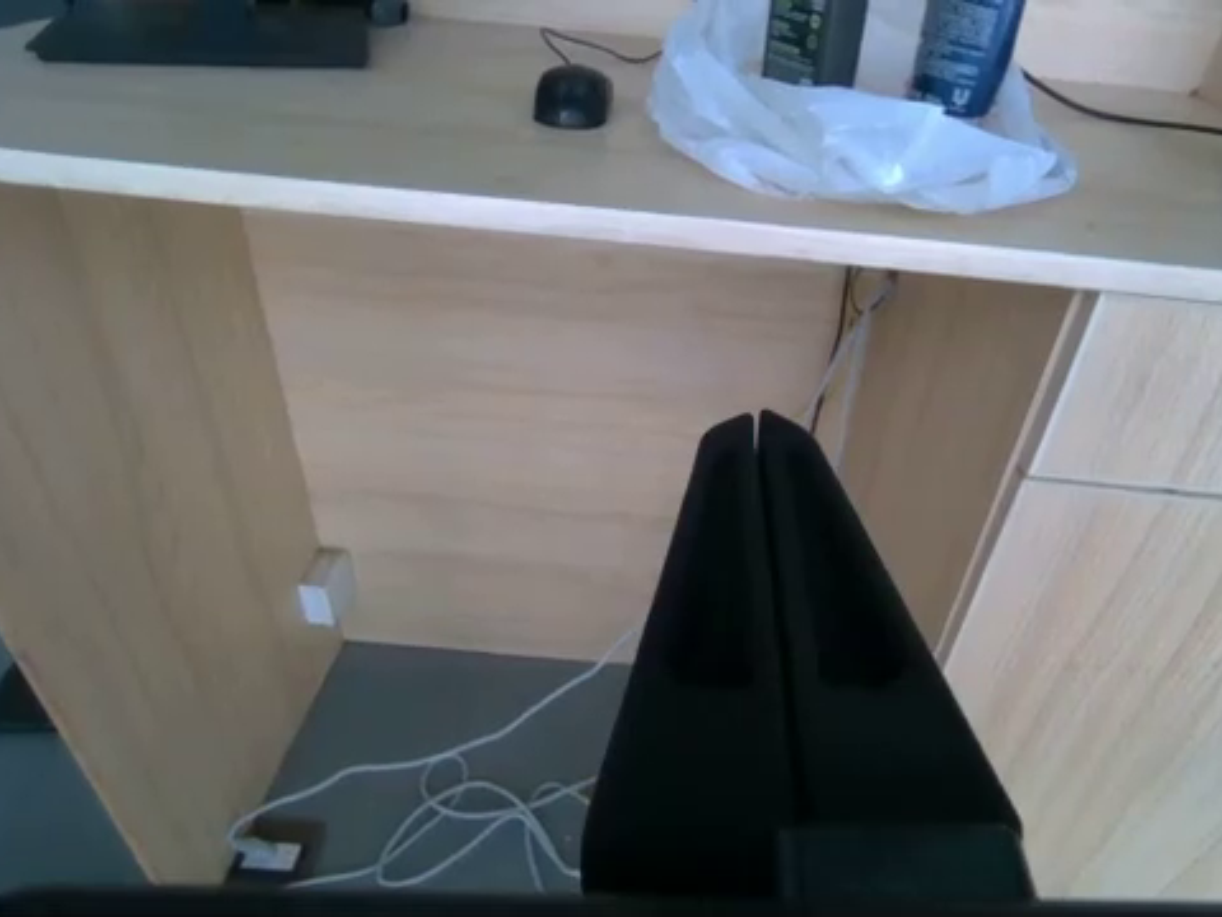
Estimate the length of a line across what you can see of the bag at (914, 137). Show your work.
Actual size ≈ 26.2 cm
Edges: (659, 67), (1076, 182)
Size in pixels = √((1076 - 659)² + (182 - 67)²) = 433 px
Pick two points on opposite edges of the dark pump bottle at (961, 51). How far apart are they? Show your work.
Actual size ≈ 5.6 cm
Edges: (921, 41), (1007, 63)
Size in pixels = √((1007 - 921)² + (63 - 41)²) = 89 px
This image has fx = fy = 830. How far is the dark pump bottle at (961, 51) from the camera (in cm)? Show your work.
Distance = focal length · actual size / size in pixels = 830 · 5.6 / 89 = 52.2 cm
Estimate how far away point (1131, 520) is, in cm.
50.5
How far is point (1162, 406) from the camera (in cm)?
45.3
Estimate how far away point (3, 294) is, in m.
0.59
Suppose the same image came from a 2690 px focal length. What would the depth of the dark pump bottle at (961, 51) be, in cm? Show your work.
Distance = focal length · actual size / size in pixels = 2690 · 5.6 / 89 = 169.3 cm
